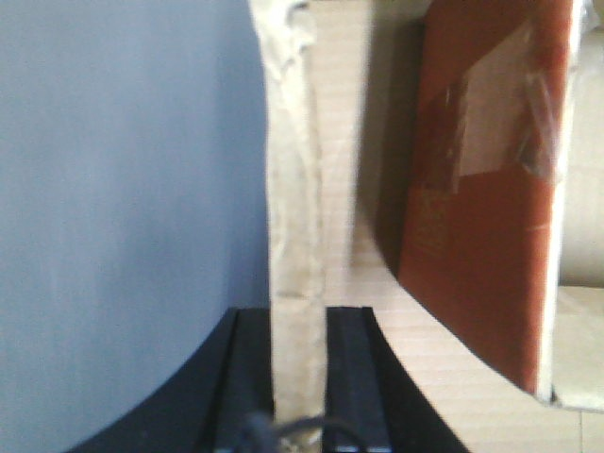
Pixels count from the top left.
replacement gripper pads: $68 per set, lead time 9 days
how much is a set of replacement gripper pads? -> $68
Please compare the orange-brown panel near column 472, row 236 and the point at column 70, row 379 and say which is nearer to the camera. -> the orange-brown panel near column 472, row 236
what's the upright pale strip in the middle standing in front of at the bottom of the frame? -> a black gripper-like part
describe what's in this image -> A blurry close-up of a pale upright strip in front of a black gripper-like part, with a blue-grey area on the left and a reddish-brown panel with a pale edge over a light wood-look surface on the right.
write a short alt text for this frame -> Blurry wrist-cam view of a pale strip between a blue-grey area and a reddish-brown panel.
